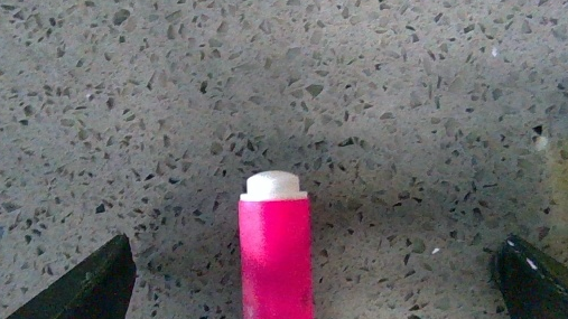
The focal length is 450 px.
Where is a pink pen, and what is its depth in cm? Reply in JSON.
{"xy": [275, 218], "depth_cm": 8.9}
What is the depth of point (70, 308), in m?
0.075
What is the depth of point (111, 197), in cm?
10.7
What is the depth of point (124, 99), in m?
0.109
